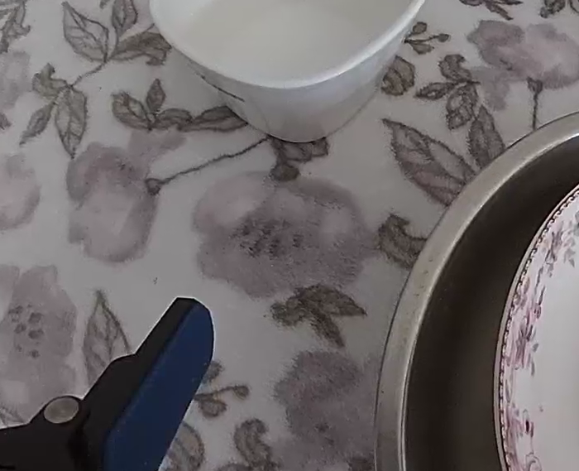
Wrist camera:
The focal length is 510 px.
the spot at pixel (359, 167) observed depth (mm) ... 222
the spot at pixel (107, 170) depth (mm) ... 238
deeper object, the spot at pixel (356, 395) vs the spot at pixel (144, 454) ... spot at pixel (356, 395)
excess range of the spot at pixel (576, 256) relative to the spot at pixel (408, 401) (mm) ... 29
